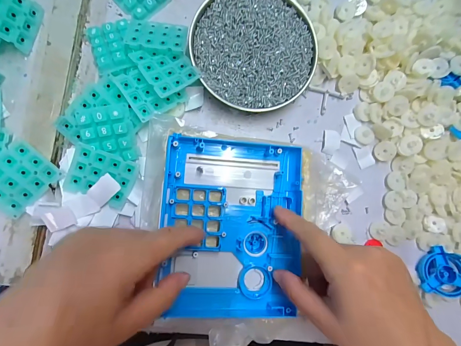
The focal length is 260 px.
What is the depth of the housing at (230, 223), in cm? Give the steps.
Endpoints: (229, 140), (229, 317)
Physical span ≈ 17.2 cm
Apparent span = 317 - 140 = 177 px
Depth = focal length × physical span / apparent span = 260 × 17.2 / 177 = 25.3 cm
